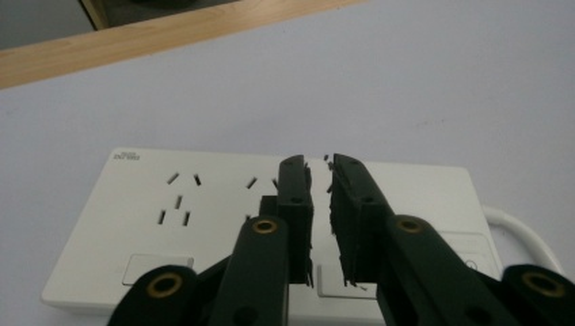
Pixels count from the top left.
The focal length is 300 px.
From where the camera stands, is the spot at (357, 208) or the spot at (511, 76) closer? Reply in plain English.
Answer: Comparing how far the spot at (357, 208) and the spot at (511, 76) are from the camera, the nearer is the spot at (357, 208).
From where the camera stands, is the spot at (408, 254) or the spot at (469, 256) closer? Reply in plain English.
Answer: Comparing how far the spot at (408, 254) and the spot at (469, 256) are from the camera, the nearer is the spot at (408, 254).
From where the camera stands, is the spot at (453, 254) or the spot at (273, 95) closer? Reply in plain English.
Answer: Comparing how far the spot at (453, 254) and the spot at (273, 95) are from the camera, the nearer is the spot at (453, 254).
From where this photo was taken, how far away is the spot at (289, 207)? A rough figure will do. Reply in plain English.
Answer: The spot at (289, 207) is at a depth of 79 millimeters.
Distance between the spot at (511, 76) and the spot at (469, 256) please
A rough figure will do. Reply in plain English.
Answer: The distance from the spot at (511, 76) to the spot at (469, 256) is 206 millimeters.
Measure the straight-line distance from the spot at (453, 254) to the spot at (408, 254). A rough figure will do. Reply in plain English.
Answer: The direct distance between the spot at (453, 254) and the spot at (408, 254) works out to 9 millimeters.
